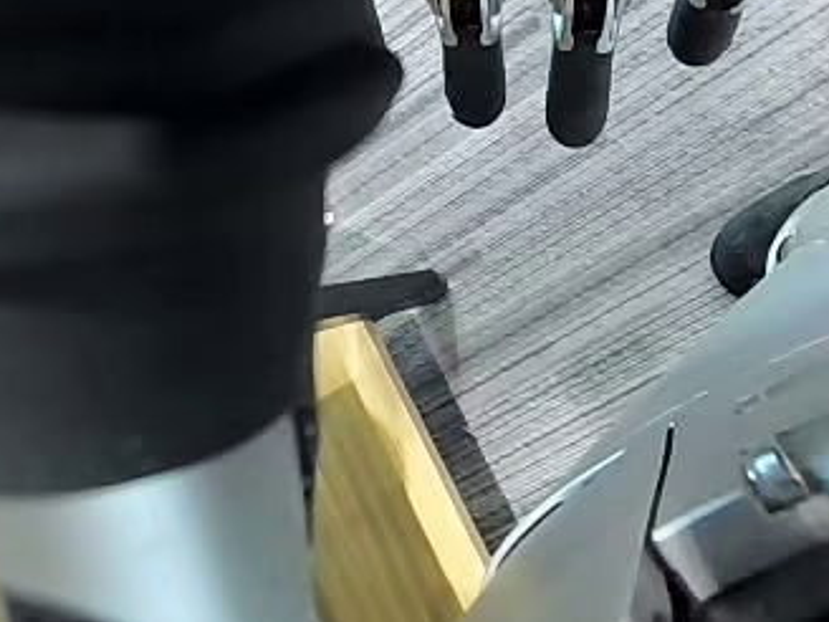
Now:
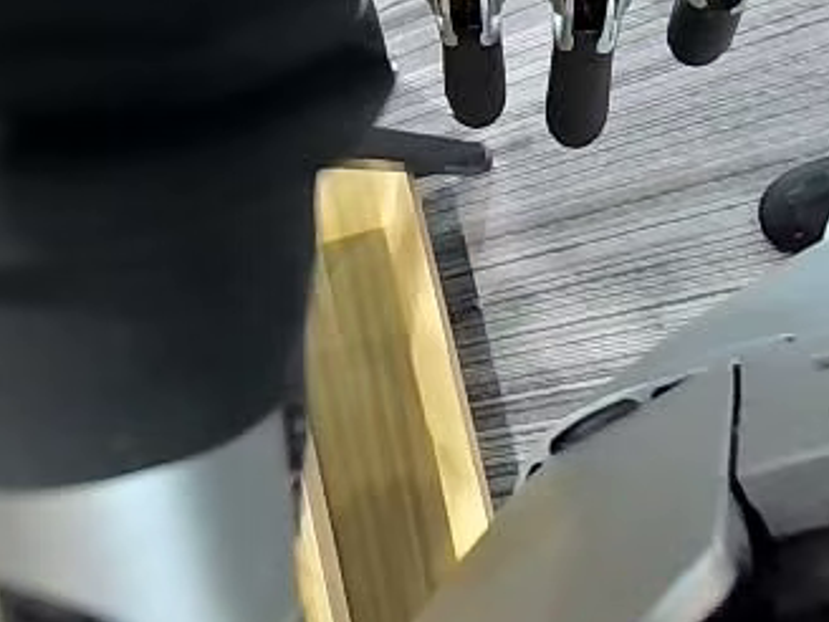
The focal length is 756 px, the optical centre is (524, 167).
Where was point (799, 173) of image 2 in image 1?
[739, 220]
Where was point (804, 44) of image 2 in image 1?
[708, 101]
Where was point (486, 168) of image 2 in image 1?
[443, 292]
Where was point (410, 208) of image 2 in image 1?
[375, 354]
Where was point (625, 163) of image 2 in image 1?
[574, 252]
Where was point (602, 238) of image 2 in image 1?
[572, 331]
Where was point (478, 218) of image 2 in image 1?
[448, 343]
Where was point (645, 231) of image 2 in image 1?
[611, 313]
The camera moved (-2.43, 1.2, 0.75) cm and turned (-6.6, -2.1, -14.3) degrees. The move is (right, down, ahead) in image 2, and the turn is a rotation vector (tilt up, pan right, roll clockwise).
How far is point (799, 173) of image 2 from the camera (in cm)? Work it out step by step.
In image 1: (739, 220)
Lens distortion: small
Corrected for the turn = (739, 220) rotated by (6.6, 2.1, 14.3) degrees = (759, 189)
Disparity in x = 759 − 799 = -40 px
Pixels from centre = 759 − 524 = 235 px
Depth = (focal length × move right − pixels from centre × move ahead) / disparity = (756 × (-2.43) − 235 × 0.75) / (-40) = (-1837.08 − 176.25) / (-40) = -2013.33 / (-40) = 50.3 cm
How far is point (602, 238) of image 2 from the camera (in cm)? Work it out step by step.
In image 1: (572, 331)
Lens distortion: small
Corrected for the turn = (572, 331) rotated by (6.6, 2.1, 14.3) degrees = (568, 253)
Disparity in x = 568 − 602 = -34 px
Pixels from centre = 568 − 524 = 44 px
Depth = (focal length × move right − pixels from centre × move ahead) / disparity = (756 × (-2.43) − 44 × 0.75) / (-34) = (-1837.08 − 33) / (-34) = -1870.08 / (-34) = 55.0 cm
